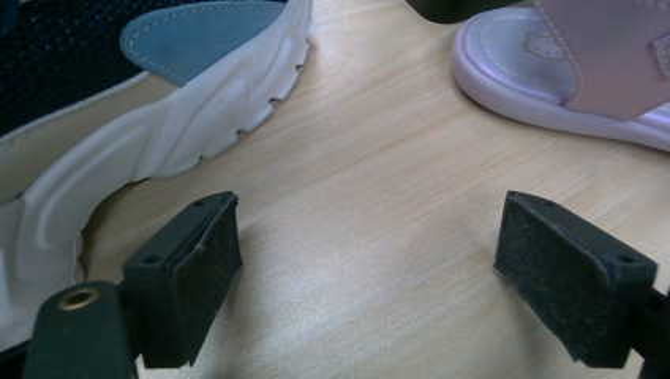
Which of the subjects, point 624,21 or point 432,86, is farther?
point 432,86

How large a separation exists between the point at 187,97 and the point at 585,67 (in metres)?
0.12

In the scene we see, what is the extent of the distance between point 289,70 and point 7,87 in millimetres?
86

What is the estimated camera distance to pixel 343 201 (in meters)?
0.11

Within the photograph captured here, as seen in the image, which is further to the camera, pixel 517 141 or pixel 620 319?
pixel 517 141

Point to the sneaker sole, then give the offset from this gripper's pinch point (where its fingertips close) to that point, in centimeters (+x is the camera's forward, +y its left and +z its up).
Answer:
(158, 149), offset (-0.9, 6.4, 2.0)

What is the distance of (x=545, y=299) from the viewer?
2.94 inches

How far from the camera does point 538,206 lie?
0.08 m

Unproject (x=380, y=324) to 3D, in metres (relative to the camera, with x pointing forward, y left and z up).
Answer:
(0.095, -0.012, -0.038)

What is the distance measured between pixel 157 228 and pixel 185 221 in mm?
41

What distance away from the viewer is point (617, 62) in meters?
0.10

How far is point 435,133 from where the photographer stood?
12.8 centimetres

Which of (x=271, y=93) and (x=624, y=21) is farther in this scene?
(x=271, y=93)

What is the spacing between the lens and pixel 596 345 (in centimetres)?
6.2

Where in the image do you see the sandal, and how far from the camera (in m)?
[553,71], 0.124 m

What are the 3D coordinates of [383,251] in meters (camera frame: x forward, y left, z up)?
(0.106, -0.015, -0.019)

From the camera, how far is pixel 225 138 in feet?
0.40

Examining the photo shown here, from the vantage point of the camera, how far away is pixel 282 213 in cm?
11.1

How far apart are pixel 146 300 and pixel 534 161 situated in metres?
0.13
